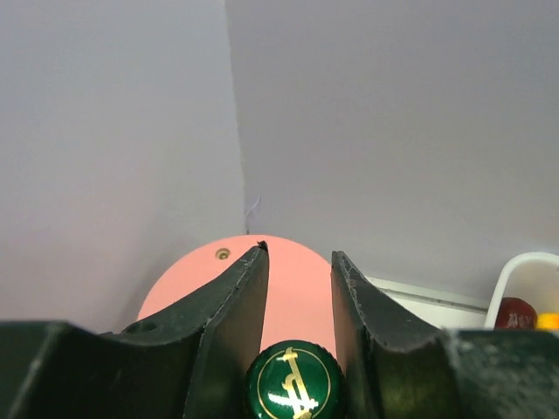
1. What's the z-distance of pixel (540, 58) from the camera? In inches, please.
16
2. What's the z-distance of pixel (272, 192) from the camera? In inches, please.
26
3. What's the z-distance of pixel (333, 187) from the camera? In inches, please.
25
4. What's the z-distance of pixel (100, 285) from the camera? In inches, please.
12
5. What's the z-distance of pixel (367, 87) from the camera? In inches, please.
19
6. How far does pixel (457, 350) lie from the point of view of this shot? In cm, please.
3
